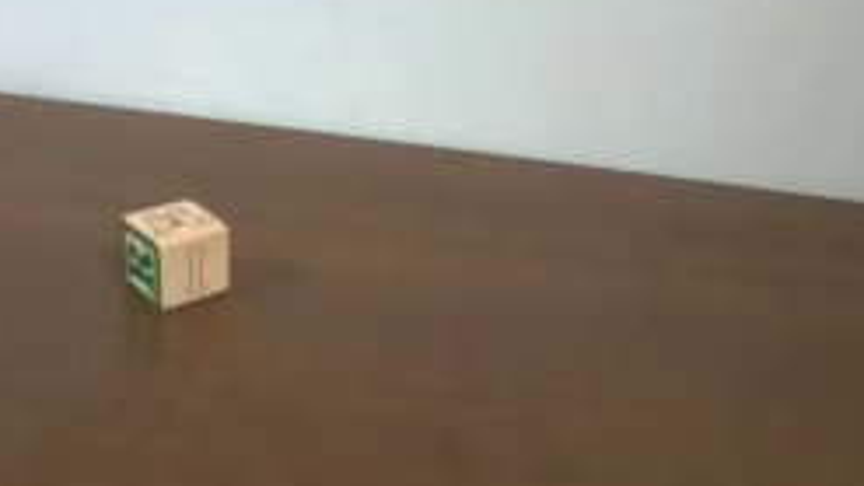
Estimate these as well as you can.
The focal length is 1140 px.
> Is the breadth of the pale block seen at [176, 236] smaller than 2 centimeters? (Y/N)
N
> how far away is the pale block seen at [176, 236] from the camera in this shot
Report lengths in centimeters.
44.0
